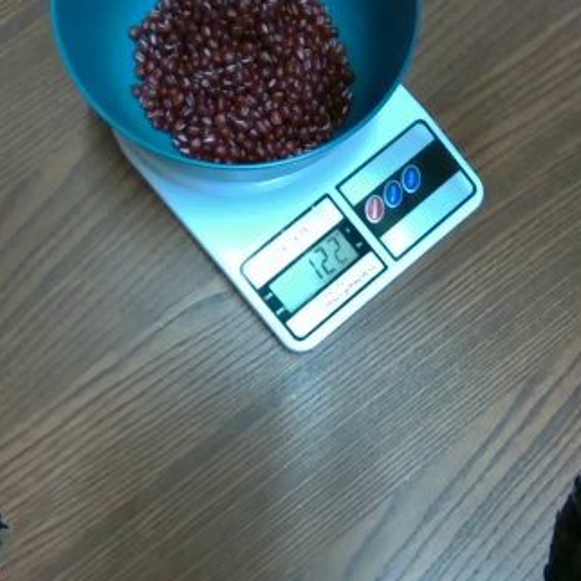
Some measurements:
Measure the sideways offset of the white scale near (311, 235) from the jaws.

1.5 centimetres right.

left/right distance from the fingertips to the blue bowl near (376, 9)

4.8 centimetres right.

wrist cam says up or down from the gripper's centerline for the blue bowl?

Up.

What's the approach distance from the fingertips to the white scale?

24.9 centimetres.

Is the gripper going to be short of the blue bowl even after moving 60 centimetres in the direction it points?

No.

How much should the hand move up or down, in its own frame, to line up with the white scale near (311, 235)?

3.7 centimetres down.

